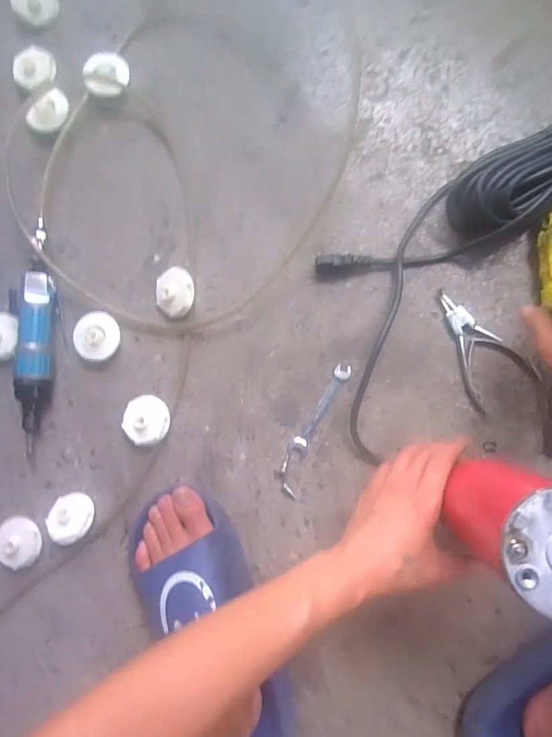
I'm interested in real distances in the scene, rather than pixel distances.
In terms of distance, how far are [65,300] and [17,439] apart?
7.12 inches

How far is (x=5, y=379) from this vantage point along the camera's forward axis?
564mm

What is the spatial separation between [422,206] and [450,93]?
14.5 centimetres

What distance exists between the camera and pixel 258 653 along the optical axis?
306 millimetres

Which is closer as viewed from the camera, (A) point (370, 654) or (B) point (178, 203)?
(A) point (370, 654)

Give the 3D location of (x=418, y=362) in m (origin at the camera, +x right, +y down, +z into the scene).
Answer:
(0.161, -0.007, 0.521)

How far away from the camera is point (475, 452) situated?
50.3 cm

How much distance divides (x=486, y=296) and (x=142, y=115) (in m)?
0.48

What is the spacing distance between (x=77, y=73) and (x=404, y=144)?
0.43m

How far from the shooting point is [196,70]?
59.0cm

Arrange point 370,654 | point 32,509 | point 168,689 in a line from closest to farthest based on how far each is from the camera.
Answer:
point 168,689
point 370,654
point 32,509

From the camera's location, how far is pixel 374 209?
543mm

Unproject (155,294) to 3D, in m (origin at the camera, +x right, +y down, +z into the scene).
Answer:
(-0.145, -0.089, 0.553)

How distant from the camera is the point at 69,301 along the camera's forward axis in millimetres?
554

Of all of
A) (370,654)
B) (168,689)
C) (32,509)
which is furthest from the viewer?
(32,509)

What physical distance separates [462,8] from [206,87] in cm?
32.3

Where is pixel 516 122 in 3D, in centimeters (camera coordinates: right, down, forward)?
(28.0, -28.7, 53.7)

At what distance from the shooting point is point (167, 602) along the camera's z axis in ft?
1.49

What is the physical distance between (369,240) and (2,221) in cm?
45.9

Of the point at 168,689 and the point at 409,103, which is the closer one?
the point at 168,689

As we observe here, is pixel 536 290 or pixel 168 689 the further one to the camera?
pixel 536 290

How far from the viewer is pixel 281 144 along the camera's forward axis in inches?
22.16

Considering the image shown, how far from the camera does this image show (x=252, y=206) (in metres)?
0.56
